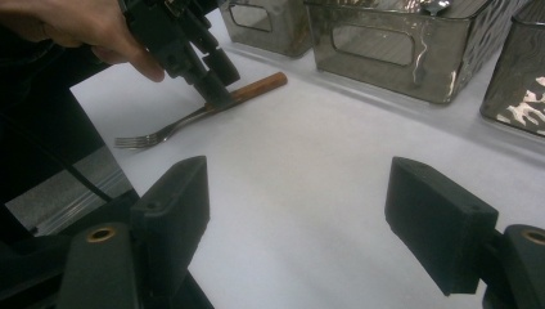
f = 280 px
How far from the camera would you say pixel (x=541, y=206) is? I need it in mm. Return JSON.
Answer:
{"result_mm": 168}
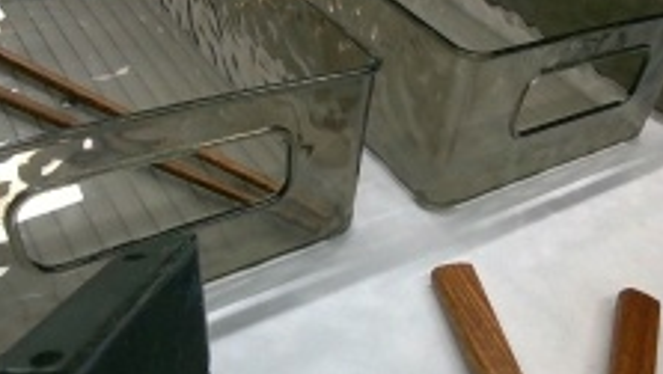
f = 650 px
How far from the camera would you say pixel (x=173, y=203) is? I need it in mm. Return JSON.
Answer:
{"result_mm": 268}
